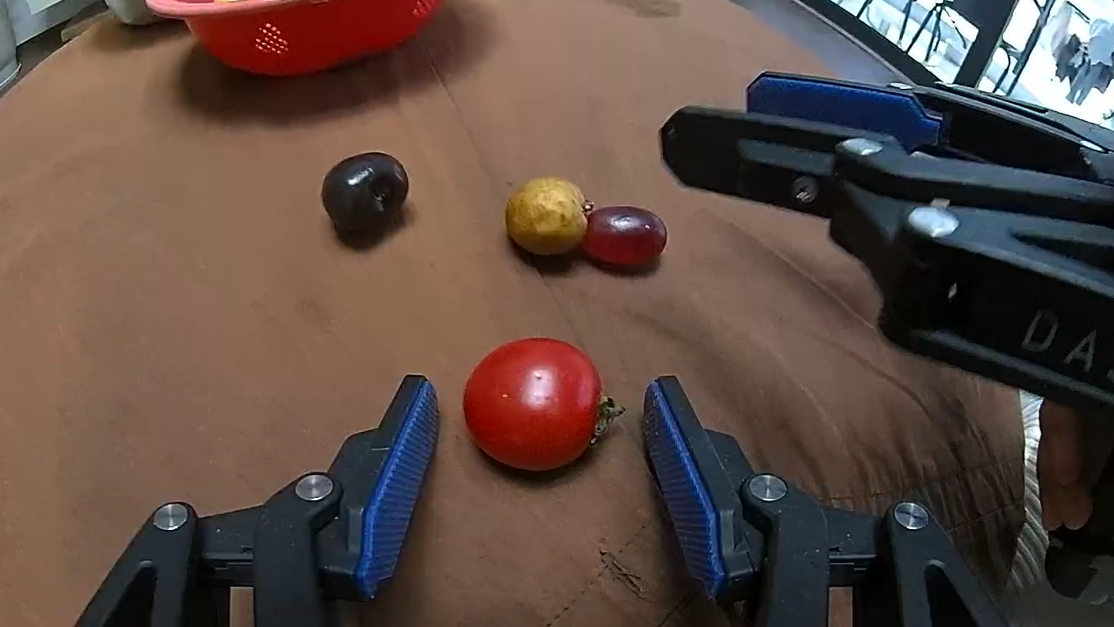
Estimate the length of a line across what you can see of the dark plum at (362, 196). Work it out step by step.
Actual span ~ 2.9 cm
Edge pixels: (327, 213), (407, 175)
Span in pixels = sqrt((407 - 327)**2 + (213 - 175)**2) = 89 px
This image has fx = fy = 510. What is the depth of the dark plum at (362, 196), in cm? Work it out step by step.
Distance = focal length * actual span / span in pixels = 510 * 2.9 / 89 = 16.6 cm
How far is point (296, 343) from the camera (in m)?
0.135
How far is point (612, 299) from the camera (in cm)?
15.8
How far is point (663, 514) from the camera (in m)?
0.115
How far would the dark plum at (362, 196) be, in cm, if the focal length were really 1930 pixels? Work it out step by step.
Distance = focal length * actual span / span in pixels = 1930 * 2.9 / 89 = 62.9 cm
